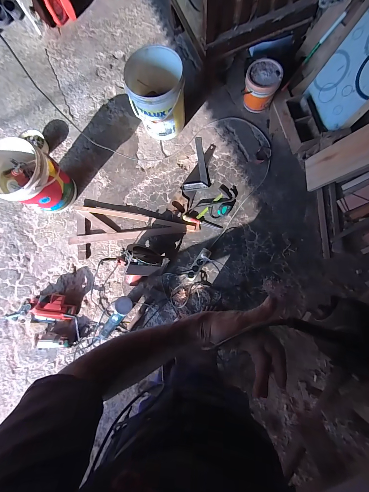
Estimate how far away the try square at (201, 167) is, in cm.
139.8
